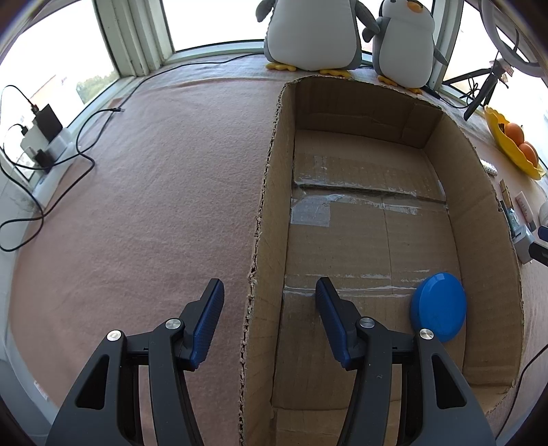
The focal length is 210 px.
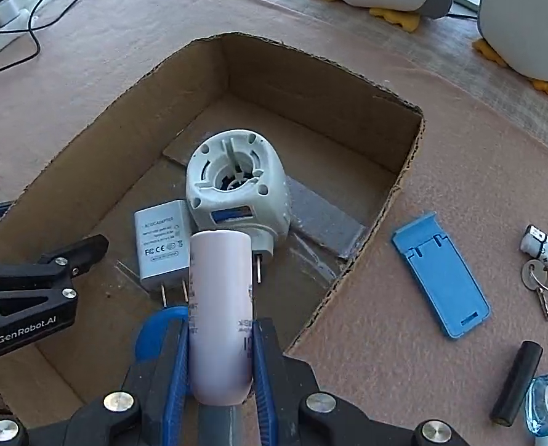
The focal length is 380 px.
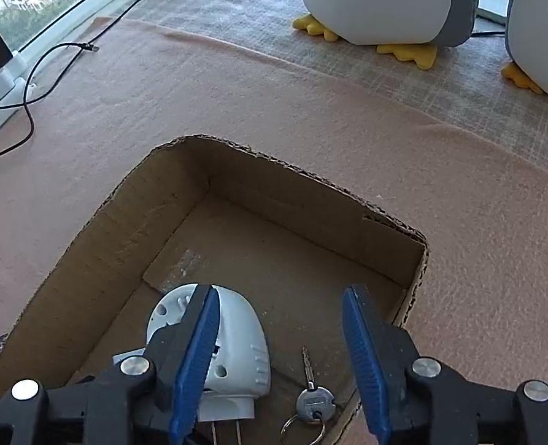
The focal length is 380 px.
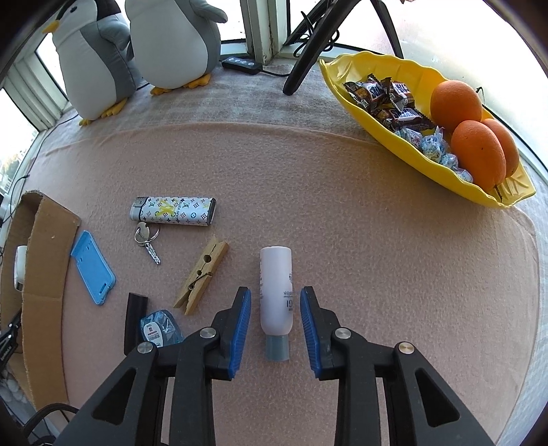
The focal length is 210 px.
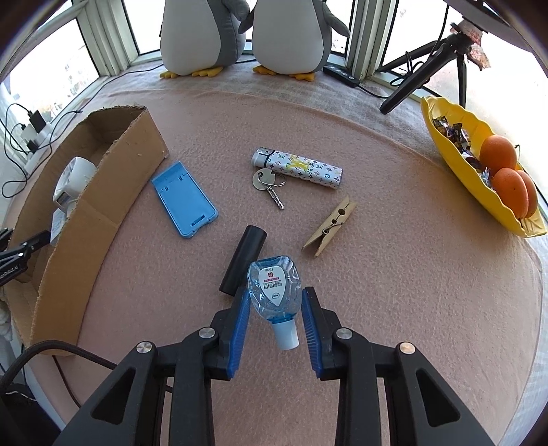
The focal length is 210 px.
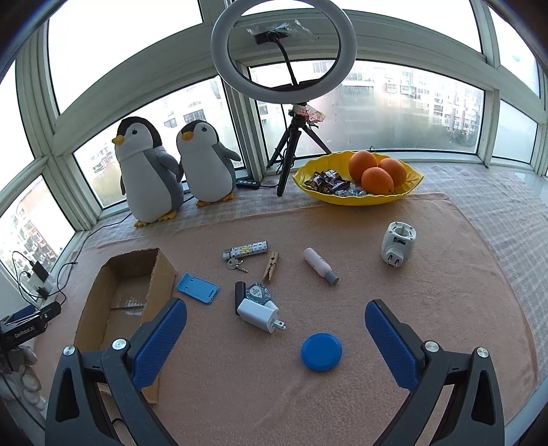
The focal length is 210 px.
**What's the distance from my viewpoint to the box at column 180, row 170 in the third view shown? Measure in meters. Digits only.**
0.240

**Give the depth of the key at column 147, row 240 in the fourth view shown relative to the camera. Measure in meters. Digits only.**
0.152

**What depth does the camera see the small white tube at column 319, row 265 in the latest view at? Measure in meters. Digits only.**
0.309

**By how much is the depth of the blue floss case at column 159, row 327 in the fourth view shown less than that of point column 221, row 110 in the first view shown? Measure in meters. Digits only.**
0.116

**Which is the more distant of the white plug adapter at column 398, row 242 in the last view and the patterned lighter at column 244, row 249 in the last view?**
patterned lighter

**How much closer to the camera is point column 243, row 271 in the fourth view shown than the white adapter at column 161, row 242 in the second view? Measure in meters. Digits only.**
0.066

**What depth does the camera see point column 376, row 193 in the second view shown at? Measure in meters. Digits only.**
0.246

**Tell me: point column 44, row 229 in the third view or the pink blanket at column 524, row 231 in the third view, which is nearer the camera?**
pink blanket at column 524, row 231 in the third view

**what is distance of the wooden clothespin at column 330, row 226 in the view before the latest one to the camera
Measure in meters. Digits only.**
0.152

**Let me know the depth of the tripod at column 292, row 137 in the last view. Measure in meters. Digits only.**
0.430

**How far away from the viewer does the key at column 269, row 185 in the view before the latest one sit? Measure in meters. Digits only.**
0.174

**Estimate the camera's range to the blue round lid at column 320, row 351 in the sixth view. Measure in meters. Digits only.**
0.220

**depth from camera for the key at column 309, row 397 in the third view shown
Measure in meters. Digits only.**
0.187

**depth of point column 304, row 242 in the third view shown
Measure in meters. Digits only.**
0.234

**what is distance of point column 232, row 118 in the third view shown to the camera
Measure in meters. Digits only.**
0.308

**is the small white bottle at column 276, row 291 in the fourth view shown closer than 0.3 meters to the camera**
yep

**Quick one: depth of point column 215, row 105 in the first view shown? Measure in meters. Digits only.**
0.242

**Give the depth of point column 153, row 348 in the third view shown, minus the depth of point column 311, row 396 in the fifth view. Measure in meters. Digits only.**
-0.029

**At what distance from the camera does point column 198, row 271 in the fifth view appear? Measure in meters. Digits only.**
0.153

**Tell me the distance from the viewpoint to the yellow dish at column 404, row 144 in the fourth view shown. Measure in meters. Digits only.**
0.112

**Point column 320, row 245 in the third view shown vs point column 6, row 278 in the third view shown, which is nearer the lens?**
point column 320, row 245 in the third view shown

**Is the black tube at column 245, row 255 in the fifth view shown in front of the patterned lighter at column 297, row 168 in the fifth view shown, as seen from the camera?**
yep

